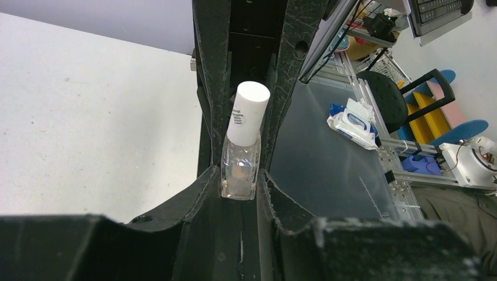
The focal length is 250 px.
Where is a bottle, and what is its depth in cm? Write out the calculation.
Position in the image: (242, 140)
Opposite edges: (225, 137), (260, 143)
Apparent size = sqrt((260 - 225)^2 + (143 - 137)^2) = 36 px
True size ≈ 1.9 cm
Distance from the camera = focal length * true size / apparent size = 250 * 1.9 / 36 = 13.2 cm
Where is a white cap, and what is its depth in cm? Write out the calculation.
Position in the image: (252, 92)
Opposite edges: (240, 145), (255, 82)
Apparent size = sqrt((255 - 240)^2 + (145 - 82)^2) = 65 px
True size ≈ 3.3 cm
Distance from the camera = focal length * true size / apparent size = 250 * 3.3 / 65 = 12.7 cm
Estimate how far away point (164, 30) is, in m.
0.739
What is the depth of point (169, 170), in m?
0.542
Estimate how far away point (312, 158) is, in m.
0.687
